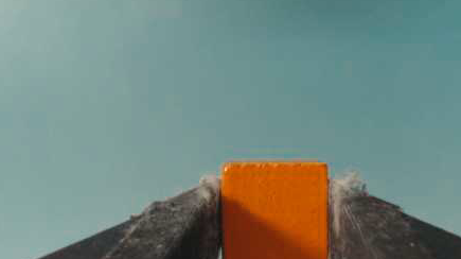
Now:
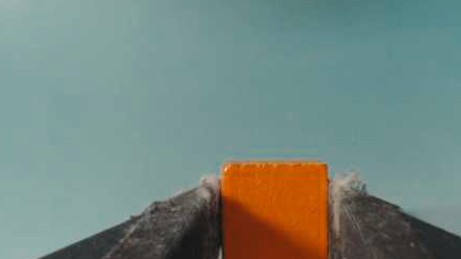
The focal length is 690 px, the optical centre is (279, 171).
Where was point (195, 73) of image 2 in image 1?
[186, 148]
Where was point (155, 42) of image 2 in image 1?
[145, 116]
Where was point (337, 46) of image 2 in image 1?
[331, 123]
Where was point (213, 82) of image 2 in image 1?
[204, 157]
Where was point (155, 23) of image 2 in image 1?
[146, 97]
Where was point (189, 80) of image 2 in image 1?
[180, 155]
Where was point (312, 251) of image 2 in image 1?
moved
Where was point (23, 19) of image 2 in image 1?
[11, 89]
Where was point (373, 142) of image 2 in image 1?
hidden
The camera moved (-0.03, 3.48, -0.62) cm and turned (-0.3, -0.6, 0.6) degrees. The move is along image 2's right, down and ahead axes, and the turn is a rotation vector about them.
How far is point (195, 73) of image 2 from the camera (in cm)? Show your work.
Match in image 1: (186, 148)
Lens distortion: small
Corrected for the turn = (186, 148) rotated by (0.3, 0.6, -0.6) degrees = (193, 145)
Shift in y = 145 − 73 = 72 px
Pixels from centre = 145 − 171 = -26 px
Depth = (focal length × move down − pixels from centre × move ahead) / shift = (690 × 3.48 − (-26) × (-0.62)) / 72 = (2401.2 − 16.12) / 72 = 2385.08 / 72 = 33.1 cm
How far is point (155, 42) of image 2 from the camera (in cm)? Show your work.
Match in image 1: (145, 116)
Lens distortion: small
Corrected for the turn = (145, 116) rotated by (0.3, 0.6, -0.6) degrees = (152, 114)
Shift in y = 114 − 42 = 72 px
Pixels from centre = 114 − 171 = -57 px
Depth = (focal length × move down − pixels from centre × move ahead) / shift = (690 × 3.48 − (-57) × (-0.62)) / 72 = (2401.2 − 35.34) / 72 = 2365.86 / 72 = 32.9 cm
